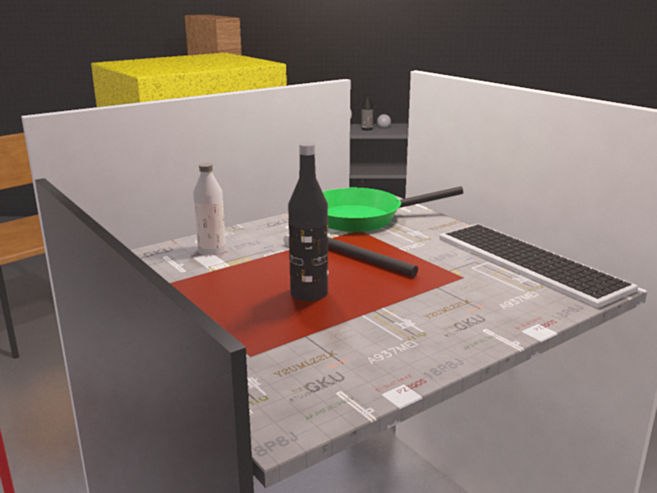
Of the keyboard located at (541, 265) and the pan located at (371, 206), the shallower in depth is the keyboard.
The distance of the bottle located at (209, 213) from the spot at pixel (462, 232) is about 0.60 m.
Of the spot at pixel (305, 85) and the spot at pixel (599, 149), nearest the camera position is the spot at pixel (599, 149).
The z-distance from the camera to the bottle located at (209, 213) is 1.48 m.
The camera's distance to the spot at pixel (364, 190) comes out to 1.83 m.
